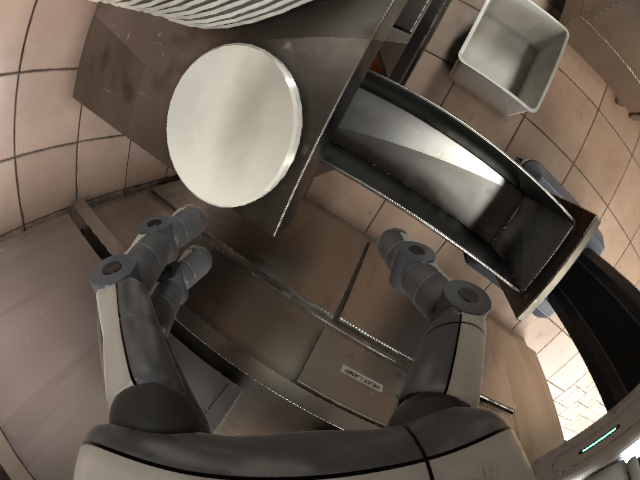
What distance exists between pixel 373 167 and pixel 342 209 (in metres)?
0.806

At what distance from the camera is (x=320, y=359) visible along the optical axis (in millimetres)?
464

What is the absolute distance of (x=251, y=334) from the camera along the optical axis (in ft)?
1.489

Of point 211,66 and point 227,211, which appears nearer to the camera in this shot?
point 211,66

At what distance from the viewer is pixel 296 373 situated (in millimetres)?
426

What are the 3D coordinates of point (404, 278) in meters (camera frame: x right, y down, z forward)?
(0.035, 0.016, 0.103)

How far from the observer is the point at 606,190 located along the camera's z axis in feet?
2.191

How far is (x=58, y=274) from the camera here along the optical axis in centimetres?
28.9

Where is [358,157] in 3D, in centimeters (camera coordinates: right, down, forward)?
(5.9, -12.7, 38.2)

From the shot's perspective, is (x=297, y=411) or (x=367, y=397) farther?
(x=367, y=397)

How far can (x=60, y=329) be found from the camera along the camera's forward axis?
23.2 cm

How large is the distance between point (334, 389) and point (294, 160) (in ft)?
1.324

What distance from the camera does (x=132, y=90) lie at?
234 mm

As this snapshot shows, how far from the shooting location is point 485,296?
0.263 feet

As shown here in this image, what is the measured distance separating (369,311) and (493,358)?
0.545 metres

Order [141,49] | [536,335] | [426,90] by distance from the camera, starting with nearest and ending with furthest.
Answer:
[141,49] < [426,90] < [536,335]

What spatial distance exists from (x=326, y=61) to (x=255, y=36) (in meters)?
0.074

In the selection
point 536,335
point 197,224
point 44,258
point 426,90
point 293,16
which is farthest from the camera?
point 536,335

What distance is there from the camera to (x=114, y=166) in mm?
511

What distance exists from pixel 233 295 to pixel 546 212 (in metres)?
0.567

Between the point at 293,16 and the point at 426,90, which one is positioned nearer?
the point at 293,16

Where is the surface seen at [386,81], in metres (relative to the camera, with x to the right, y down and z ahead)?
(0.065, -0.154, 0.212)

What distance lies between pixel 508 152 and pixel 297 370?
110.2 cm
